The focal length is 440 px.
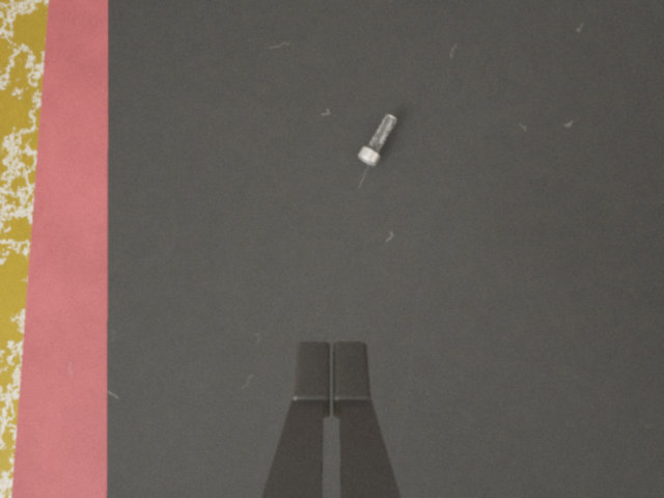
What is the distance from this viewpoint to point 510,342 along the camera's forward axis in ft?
0.623

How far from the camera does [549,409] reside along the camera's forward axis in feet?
0.606

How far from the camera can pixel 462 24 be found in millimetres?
207

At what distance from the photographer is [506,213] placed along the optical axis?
0.195 metres

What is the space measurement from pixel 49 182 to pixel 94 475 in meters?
0.156

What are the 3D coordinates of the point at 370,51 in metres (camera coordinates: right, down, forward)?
(0.019, -0.096, 0.214)

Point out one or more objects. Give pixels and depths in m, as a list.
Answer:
- bolt (378, 141): 0.202 m

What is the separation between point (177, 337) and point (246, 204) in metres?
0.074

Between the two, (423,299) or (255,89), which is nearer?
(423,299)

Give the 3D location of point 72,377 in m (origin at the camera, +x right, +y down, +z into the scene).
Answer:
(-0.135, 0.066, 0.229)

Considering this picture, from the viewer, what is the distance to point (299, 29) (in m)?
0.223

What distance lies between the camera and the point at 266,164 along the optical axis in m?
0.219

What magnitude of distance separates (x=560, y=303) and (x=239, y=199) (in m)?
0.154

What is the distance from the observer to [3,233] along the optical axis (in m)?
1.158

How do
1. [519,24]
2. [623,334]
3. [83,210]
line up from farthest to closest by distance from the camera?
1. [83,210]
2. [519,24]
3. [623,334]

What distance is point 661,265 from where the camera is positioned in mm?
182

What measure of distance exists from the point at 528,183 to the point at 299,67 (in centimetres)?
12.2

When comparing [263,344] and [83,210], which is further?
[83,210]
